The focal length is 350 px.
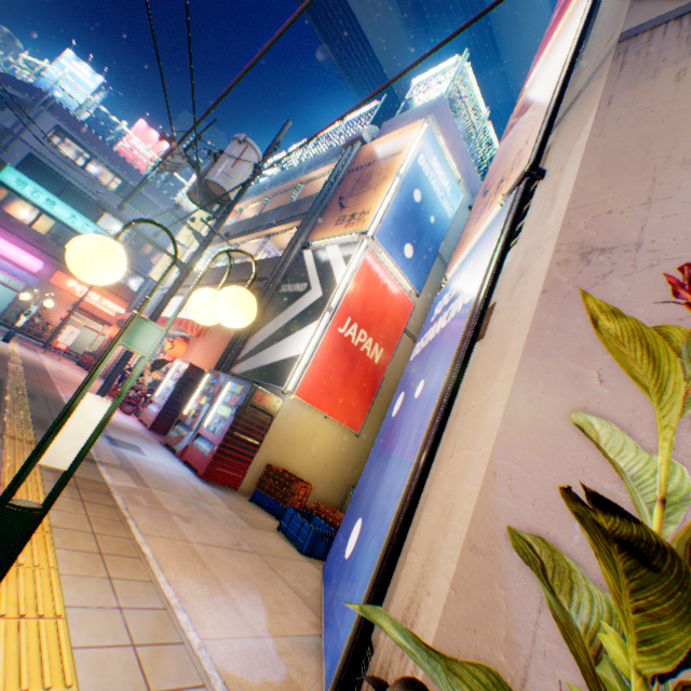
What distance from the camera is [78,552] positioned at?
8.58 ft

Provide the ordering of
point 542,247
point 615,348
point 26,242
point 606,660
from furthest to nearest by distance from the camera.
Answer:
point 26,242, point 542,247, point 615,348, point 606,660

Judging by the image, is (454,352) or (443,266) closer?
(454,352)

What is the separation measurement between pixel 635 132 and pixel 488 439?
2.48m

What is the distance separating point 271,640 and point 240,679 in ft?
1.94

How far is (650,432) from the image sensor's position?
159cm

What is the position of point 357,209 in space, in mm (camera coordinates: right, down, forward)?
(357, -3894, 9930)

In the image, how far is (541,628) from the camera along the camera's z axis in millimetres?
1479

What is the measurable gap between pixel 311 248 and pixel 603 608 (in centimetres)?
1020

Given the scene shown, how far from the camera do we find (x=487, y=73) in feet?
69.2

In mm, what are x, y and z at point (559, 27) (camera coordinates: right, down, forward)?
(3593, -5331, 5793)

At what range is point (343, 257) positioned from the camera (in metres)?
9.03

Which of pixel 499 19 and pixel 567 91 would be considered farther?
pixel 499 19

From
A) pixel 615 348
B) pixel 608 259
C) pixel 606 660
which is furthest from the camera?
pixel 608 259

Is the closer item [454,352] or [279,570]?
[454,352]

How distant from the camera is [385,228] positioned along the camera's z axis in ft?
31.2

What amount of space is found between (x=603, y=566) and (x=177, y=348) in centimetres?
1250

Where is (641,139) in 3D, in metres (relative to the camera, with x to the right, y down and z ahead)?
(2.08, -1.44, 2.43)

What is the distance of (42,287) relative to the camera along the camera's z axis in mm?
26391

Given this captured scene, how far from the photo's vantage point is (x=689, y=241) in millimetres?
1906

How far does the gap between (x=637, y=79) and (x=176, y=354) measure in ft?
40.3

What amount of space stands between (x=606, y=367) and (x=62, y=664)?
3119mm

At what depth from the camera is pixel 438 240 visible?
11359mm
